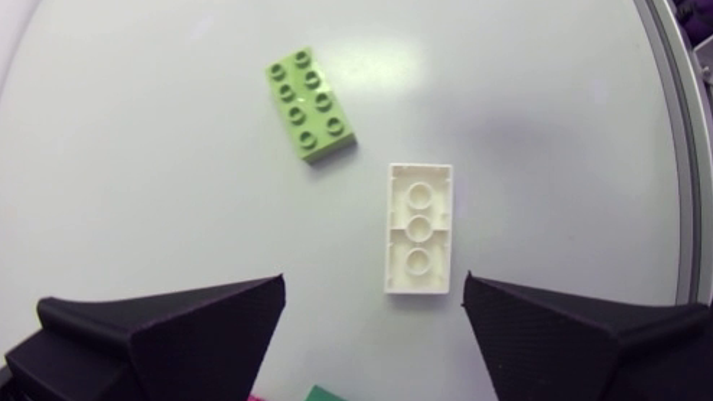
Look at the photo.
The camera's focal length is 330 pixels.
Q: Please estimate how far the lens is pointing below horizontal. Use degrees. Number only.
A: 81
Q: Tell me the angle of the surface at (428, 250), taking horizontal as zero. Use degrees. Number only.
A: 7
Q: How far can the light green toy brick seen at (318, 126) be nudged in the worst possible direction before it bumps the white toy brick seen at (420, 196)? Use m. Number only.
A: 0.025
